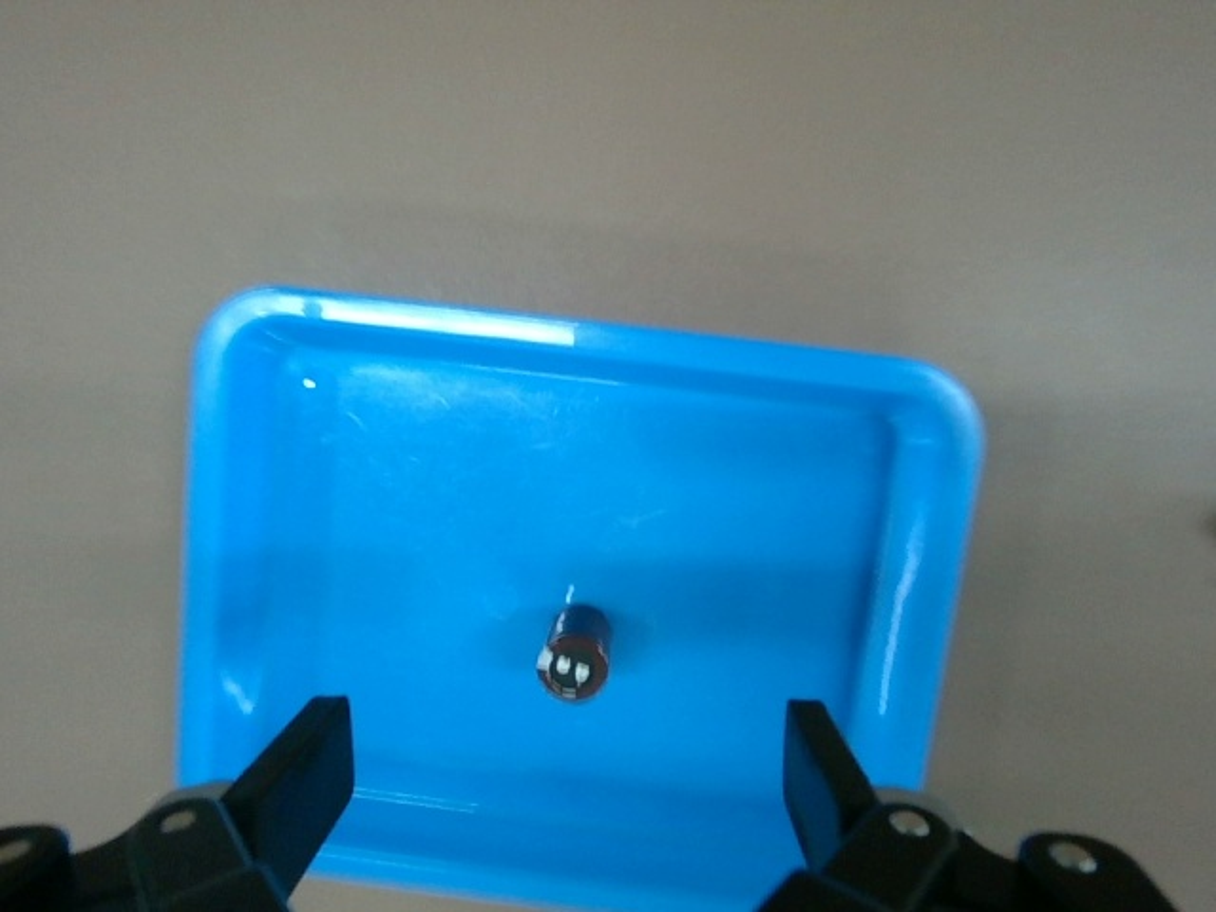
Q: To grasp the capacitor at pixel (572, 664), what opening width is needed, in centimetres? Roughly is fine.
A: About 3 centimetres, judging by the image.
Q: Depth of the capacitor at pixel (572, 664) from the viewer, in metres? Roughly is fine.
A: 0.30 metres.
